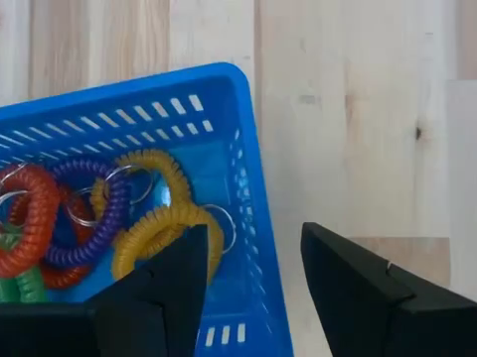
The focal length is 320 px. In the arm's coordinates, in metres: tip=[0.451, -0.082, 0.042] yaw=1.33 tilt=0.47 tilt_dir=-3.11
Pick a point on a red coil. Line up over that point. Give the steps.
Red coil: pixel (3, 233)
Where the gripper would land: (258, 237)
Offset right in the picture ≈ -0.113 m
Offset up in the picture ≈ -0.001 m
Picture right, in the arm's axes = (cos(yaw), sin(yaw)) = (cos(1.33), sin(1.33)) = (0.238, 0.971)
Picture up, in the arm's axes = (-sin(yaw), cos(yaw)) = (-0.971, 0.238)
Move = offset right × picture right + offset up × picture up = -0.113 × (0.238, 0.971) + (-0.001) × (-0.971, 0.238) = (-0.026, -0.110) m
Target = tip + move = (0.451, -0.082) + (-0.026, -0.110) = (0.425, -0.192) m
Distance to move = √((-0.026)² + (-0.110)²) = 0.113 m
Lined up before the move (within 0.02 m)? 0.113 ≥ 0.02, so no
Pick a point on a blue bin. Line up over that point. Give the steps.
Blue bin: pixel (251, 160)
Where the gripper would land: (258, 237)
Offset right in the picture ≈ -0.001 m
Offset up in the picture ≈ 0.025 m
Picture right, in the arm's axes = (cos(yaw), sin(yaw)) = (cos(1.33), sin(1.33)) = (0.238, 0.971)
Picture up, in the arm's axes = (-sin(yaw), cos(yaw)) = (-0.971, 0.238)
Move = offset right × picture right + offset up × picture up = -0.001 × (0.238, 0.971) + 0.025 × (-0.971, 0.238) = (-0.025, 0.005) m
Target = tip + move = (0.451, -0.082) + (-0.025, 0.005) = (0.426, -0.077) m
Distance to move = √((-0.025)² + 0.005²) = 0.025 m
Lined up before the move (within 0.02 m)? 0.025 ≥ 0.02, so no
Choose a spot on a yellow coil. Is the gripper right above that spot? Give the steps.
Yellow coil: pixel (162, 233)
Where the gripper would land: (258, 237)
Offset right in the picture ≈ -0.046 m
Offset up in the picture ≈ -0.001 m
Picture right, in the arm's axes = (cos(yaw), sin(yaw)) = (cos(1.33), sin(1.33)) = (0.238, 0.971)
Picture up, in the arm's axes = (-sin(yaw), cos(yaw)) = (-0.971, 0.238)
Move = offset right × picture right + offset up × picture up = -0.046 × (0.238, 0.971) + (-0.001) × (-0.971, 0.238) = (-0.010, -0.045) m
Target = tip + move = (0.451, -0.082) + (-0.010, -0.045) = (0.441, -0.127) m
Distance to move = √((-0.010)² + (-0.045)²) = 0.046 m
Lined up (within 0.02 m)? 0.046 ≥ 0.02, so no
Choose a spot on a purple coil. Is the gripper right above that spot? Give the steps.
Purple coil: pixel (98, 212)
Where the gripper would land: (258, 237)
Offset right in the picture ≈ -0.077 m
Offset up in the picture ≈ 0.009 m
Picture right, in the arm's axes = (cos(yaw), sin(yaw)) = (cos(1.33), sin(1.33)) = (0.238, 0.971)
Picture up, in the arm's axes = (-sin(yaw), cos(yaw)) = (-0.971, 0.238)
Move = offset right × picture right + offset up × picture up = -0.077 × (0.238, 0.971) + 0.009 × (-0.971, 0.238) = (-0.027, -0.073) m
Target = tip + move = (0.451, -0.082) + (-0.027, -0.073) = (0.424, -0.155) m
Distance to move = √((-0.027)² + (-0.073)²) = 0.078 m
Lined up (within 0.02 m)? 0.078 ≥ 0.02, so no
